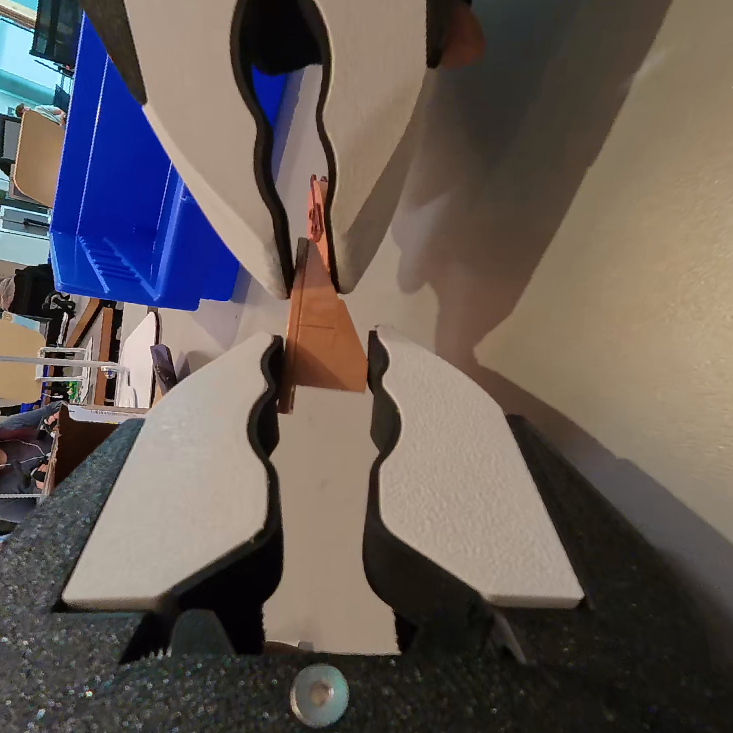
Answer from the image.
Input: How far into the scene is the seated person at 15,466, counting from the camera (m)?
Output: Roughly 1.918 m.
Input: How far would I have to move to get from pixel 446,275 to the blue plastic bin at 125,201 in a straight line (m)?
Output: Somewhere around 0.448 m.
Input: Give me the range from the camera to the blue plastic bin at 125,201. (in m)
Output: 0.482 m from the camera.
